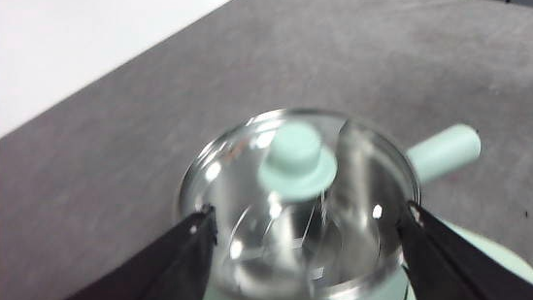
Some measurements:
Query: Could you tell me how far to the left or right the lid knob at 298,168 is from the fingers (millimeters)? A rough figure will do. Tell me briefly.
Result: Close to 7 millimetres left.
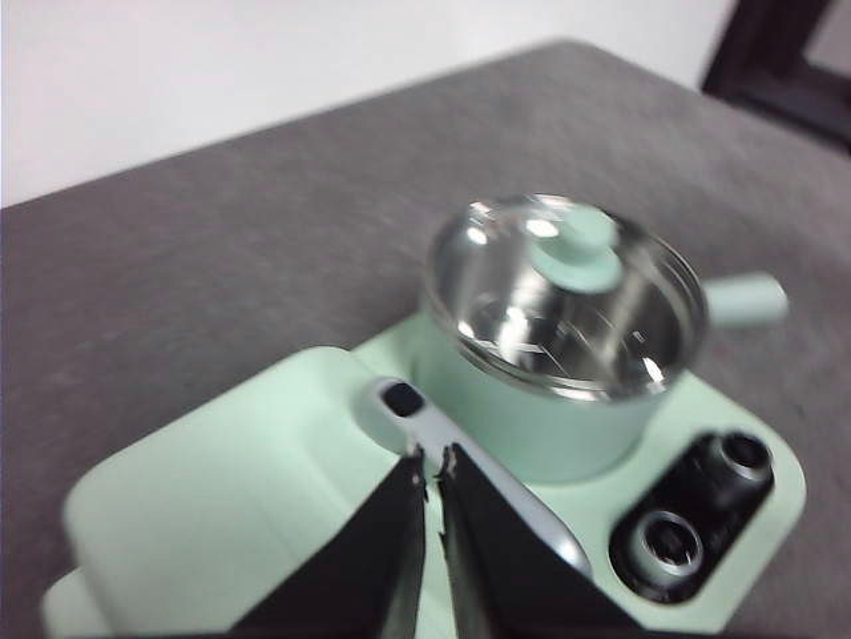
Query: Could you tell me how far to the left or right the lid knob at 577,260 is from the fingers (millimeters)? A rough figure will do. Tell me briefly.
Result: Close to 72 millimetres right.
